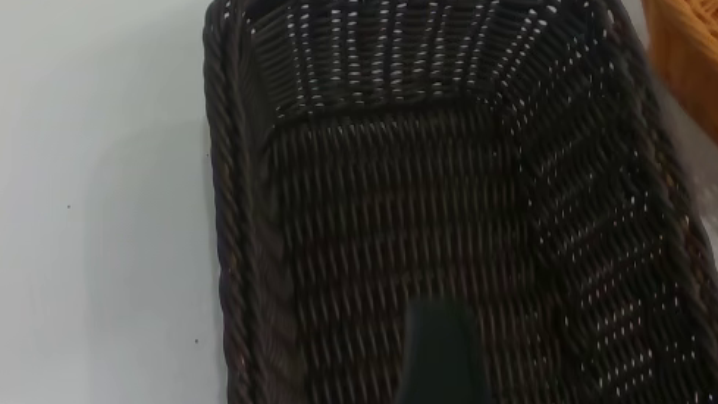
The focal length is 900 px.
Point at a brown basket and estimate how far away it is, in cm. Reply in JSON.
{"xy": [438, 122], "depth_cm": 51.4}
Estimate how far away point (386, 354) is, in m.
0.45
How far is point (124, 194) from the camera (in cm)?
50.4
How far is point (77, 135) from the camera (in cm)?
52.2
